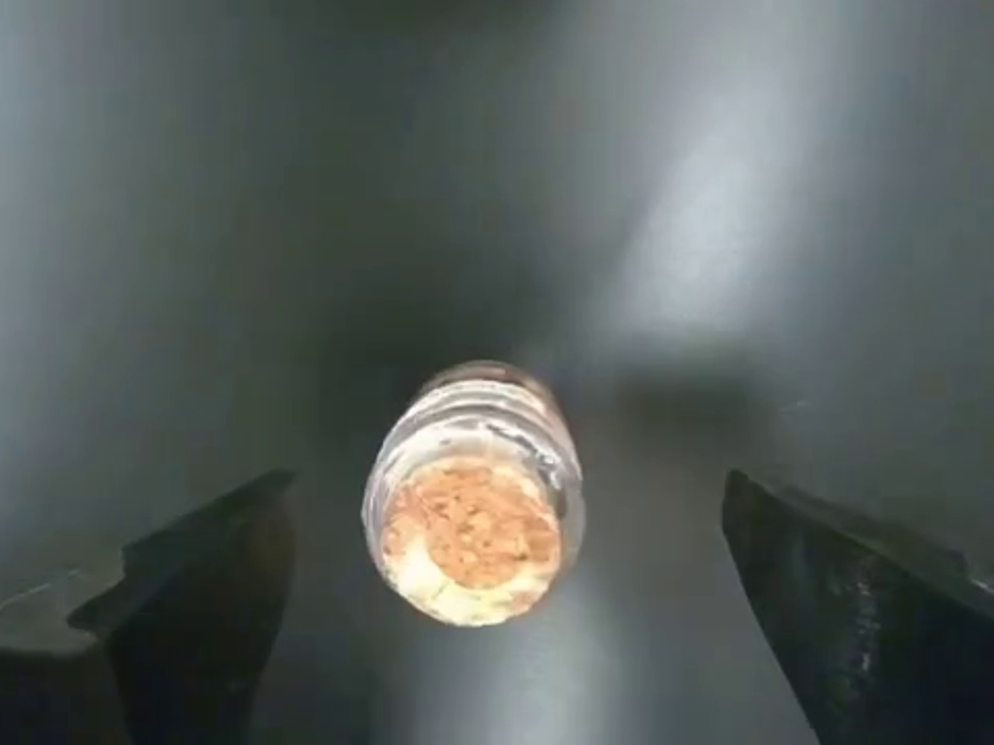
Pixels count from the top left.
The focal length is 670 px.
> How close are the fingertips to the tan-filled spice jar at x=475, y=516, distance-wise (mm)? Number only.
8
